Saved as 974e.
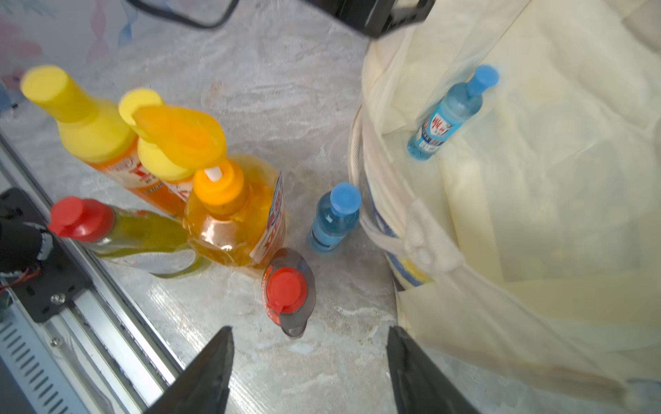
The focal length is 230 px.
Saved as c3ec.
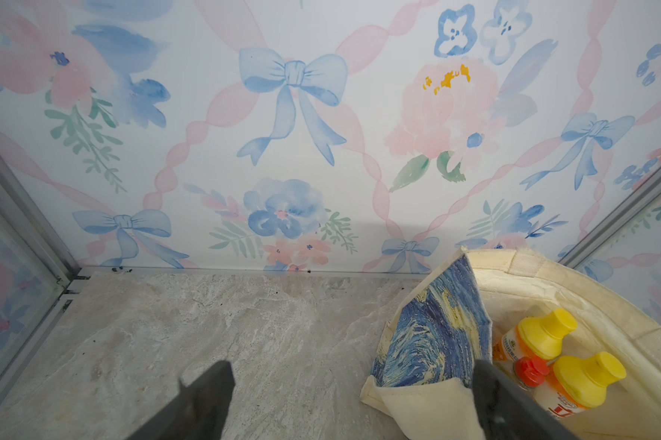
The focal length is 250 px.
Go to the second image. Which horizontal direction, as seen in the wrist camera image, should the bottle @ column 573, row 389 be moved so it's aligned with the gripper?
left
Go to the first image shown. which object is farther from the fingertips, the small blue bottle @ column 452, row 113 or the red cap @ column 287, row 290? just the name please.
small blue bottle
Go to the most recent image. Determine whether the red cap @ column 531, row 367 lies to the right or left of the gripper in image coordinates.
right
